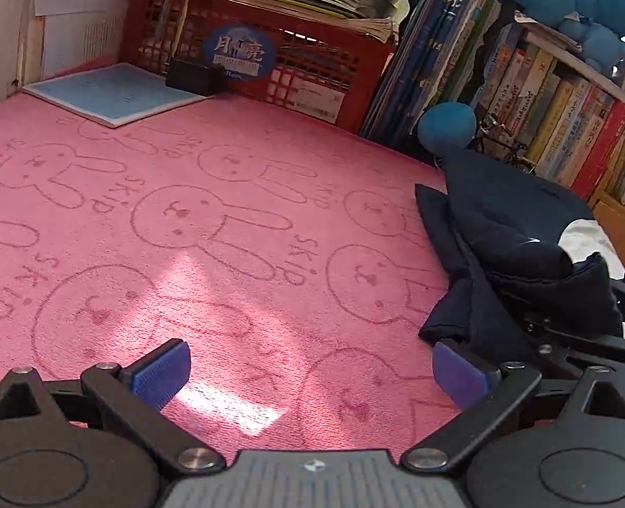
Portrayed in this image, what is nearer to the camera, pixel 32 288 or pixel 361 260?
pixel 32 288

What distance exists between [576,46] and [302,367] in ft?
1.800

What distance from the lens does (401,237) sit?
32.0 cm

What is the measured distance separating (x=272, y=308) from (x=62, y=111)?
0.307 m

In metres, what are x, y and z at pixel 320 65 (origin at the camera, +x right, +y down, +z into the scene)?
(0.010, -0.236, 0.449)

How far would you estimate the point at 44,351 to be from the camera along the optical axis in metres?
0.140

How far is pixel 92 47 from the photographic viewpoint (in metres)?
0.416

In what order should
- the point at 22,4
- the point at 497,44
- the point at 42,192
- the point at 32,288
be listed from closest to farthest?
the point at 32,288
the point at 42,192
the point at 22,4
the point at 497,44

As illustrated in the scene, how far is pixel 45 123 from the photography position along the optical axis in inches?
11.41

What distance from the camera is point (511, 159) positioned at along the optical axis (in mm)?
498

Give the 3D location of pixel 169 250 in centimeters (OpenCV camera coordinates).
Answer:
(-8.4, -0.2, 22.0)

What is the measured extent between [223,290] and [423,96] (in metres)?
0.386

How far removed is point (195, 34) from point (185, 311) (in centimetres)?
42.8

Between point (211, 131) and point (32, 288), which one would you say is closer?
point (32, 288)

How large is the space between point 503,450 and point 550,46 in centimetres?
55.5

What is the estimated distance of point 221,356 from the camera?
176mm

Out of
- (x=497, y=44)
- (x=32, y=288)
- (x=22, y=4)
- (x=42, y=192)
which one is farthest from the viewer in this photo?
(x=497, y=44)

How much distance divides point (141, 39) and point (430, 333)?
0.530 m

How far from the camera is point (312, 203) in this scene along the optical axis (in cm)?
31.6

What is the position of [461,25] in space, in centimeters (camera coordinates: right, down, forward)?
(18.6, -28.4, 40.3)

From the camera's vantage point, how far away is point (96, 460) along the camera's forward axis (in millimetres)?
53

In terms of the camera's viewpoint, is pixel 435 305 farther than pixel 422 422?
Yes

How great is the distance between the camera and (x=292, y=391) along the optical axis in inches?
6.80
